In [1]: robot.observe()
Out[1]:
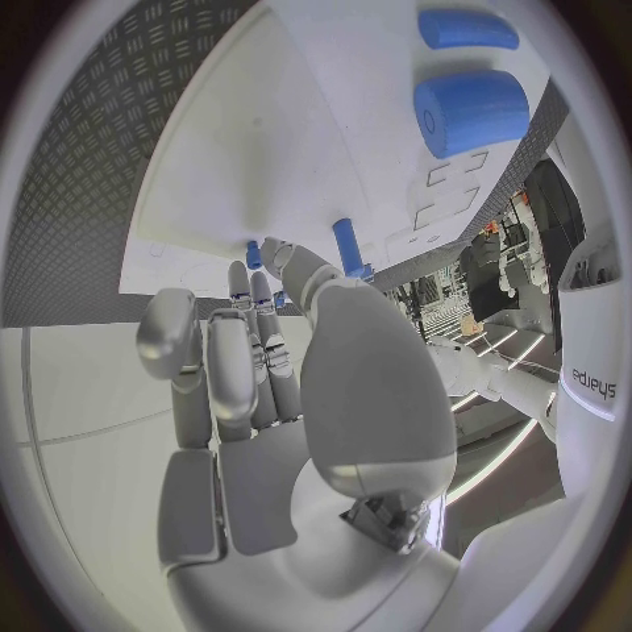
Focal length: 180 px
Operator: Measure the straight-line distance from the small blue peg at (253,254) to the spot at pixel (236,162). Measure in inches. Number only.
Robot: 2.3
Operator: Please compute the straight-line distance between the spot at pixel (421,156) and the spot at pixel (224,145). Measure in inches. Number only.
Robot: 4.7
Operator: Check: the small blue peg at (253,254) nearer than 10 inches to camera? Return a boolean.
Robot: True
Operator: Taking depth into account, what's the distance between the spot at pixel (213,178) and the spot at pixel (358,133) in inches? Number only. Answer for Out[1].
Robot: 3.1
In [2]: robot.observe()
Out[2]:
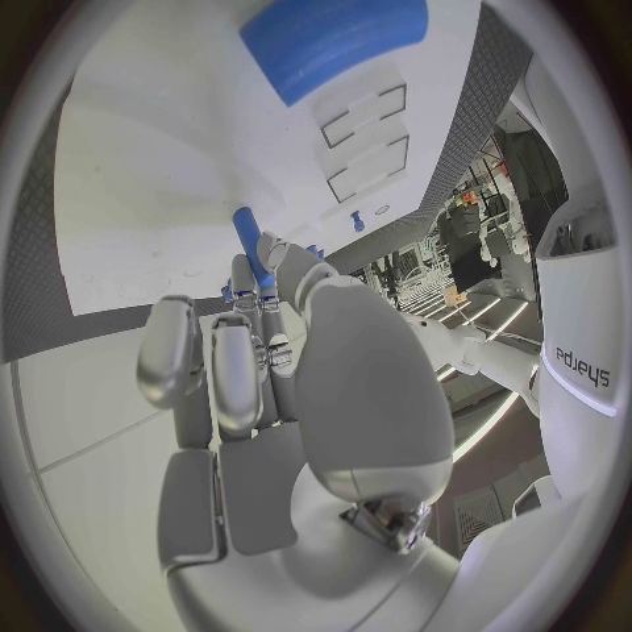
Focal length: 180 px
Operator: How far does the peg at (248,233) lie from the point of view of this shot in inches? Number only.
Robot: 4.8
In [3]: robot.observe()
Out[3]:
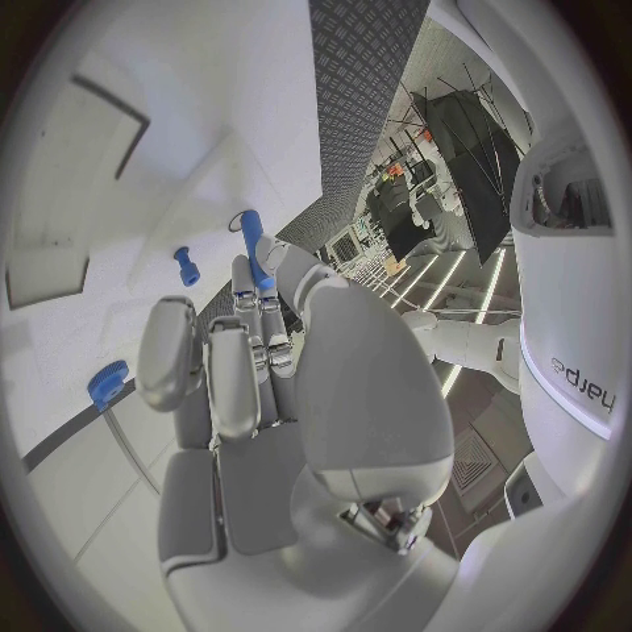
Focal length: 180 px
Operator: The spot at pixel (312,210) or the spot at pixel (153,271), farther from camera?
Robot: spot at pixel (312,210)
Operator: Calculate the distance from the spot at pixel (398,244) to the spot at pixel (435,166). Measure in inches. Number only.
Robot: 48.0
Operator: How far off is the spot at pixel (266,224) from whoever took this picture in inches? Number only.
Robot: 6.6
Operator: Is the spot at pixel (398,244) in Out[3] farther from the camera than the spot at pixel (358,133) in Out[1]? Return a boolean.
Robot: True
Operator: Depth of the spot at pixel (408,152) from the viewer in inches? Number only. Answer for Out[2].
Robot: 4.7
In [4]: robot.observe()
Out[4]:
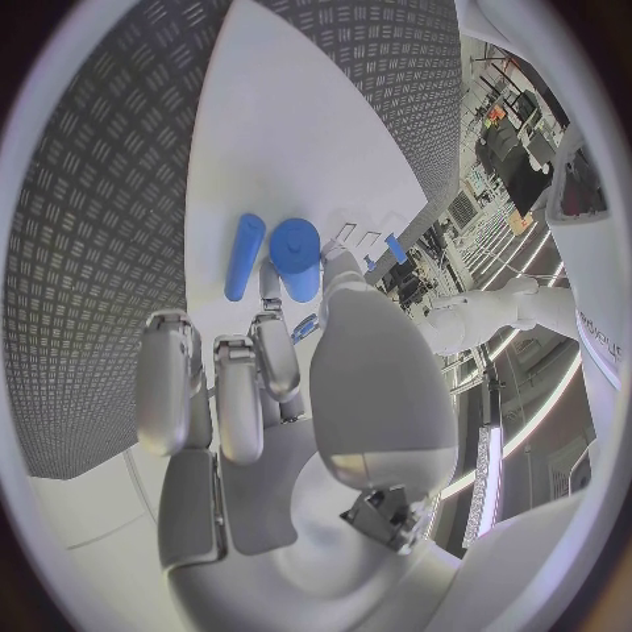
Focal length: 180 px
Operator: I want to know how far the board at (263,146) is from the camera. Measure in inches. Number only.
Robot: 2.5
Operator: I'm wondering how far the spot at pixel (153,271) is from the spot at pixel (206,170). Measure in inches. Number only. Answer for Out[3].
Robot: 2.7
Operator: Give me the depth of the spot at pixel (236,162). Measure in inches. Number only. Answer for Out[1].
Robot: 2.9
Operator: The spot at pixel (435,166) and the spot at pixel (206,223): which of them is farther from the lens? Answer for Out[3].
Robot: spot at pixel (435,166)
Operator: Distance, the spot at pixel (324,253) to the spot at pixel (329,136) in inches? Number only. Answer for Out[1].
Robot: 5.1
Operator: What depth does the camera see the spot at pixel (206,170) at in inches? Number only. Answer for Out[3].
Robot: 2.6
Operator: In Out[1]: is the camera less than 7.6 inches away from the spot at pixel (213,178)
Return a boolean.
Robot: True
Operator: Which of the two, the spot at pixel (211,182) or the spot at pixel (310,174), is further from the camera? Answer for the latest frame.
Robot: spot at pixel (310,174)
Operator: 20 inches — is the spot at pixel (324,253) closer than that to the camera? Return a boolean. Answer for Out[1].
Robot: True
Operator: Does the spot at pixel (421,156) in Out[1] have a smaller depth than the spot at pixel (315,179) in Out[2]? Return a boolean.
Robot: True
